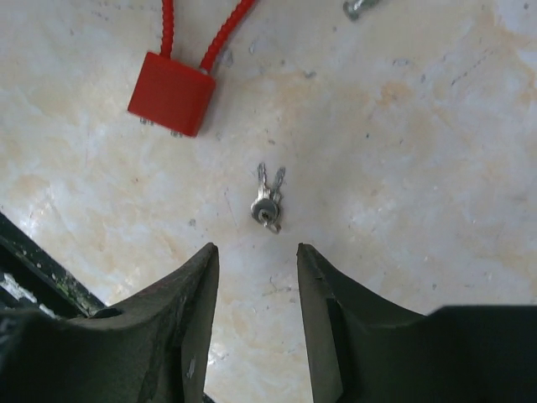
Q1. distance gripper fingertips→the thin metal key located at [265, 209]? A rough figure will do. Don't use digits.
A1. four centimetres

